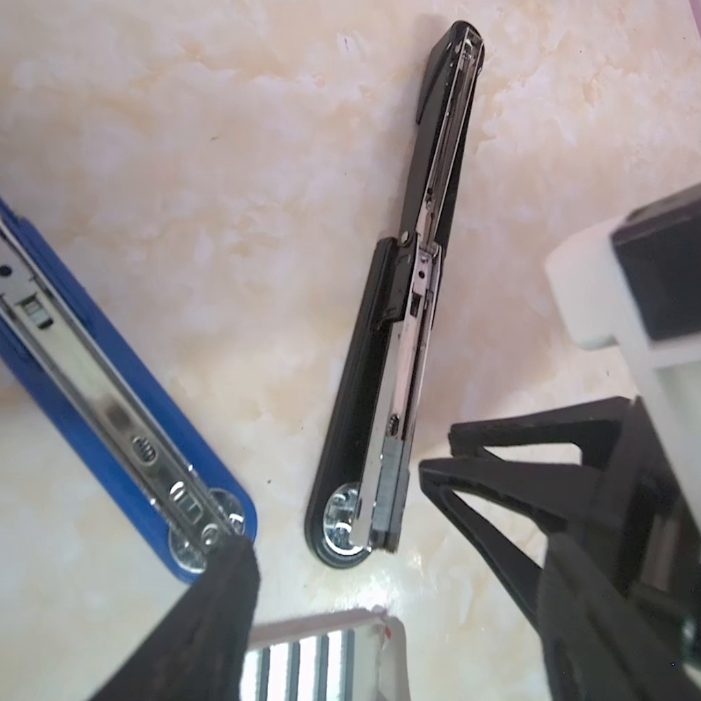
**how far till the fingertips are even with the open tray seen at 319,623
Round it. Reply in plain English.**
In the gripper's forward direction, the gap from the tips to the open tray seen at 319,623 measures 6 centimetres.

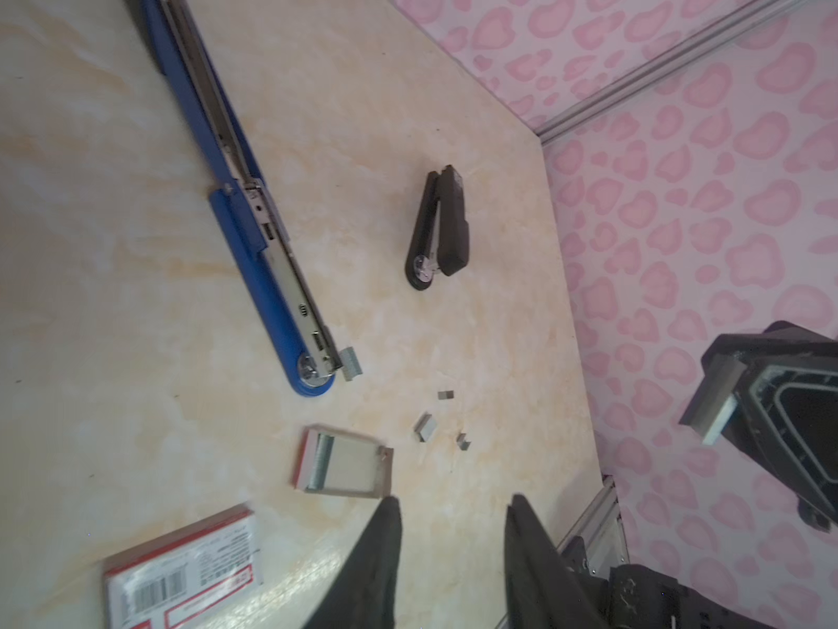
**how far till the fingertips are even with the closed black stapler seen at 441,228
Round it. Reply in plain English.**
In the gripper's forward direction, the gap from the tips to the closed black stapler seen at 441,228 measures 32 centimetres.

